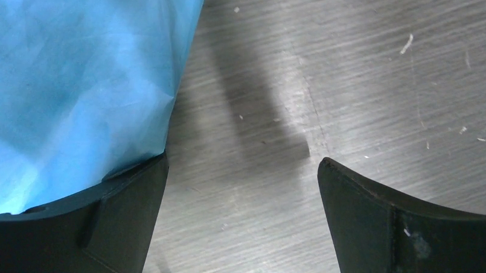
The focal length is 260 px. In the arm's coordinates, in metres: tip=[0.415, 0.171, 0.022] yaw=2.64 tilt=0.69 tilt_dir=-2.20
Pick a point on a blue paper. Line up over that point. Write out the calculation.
Blue paper: pixel (93, 39)
Spot straight below the gripper: (239, 159)
Error right in the image ≈ -0.071 m
Error up in the image ≈ 0.066 m
Image right, in the arm's axes = (cos(yaw), sin(yaw)) = (cos(2.64), sin(2.64)) = (-0.877, 0.481)
Image up, in the arm's axes = (-sin(yaw), cos(yaw)) = (-0.481, -0.877)
Move = error right * image right + error up * image up = -0.071 * (-0.877, 0.481) + 0.066 * (-0.481, -0.877) = (0.031, -0.092) m
Goal = tip + move = (0.415, 0.171) + (0.031, -0.092) = (0.446, 0.079) m
Length of the move = sqrt(0.031^2 + (-0.092)^2) = 0.097 m
Lined up before the move (within 0.02 m)? 0.097 >= 0.02, so no
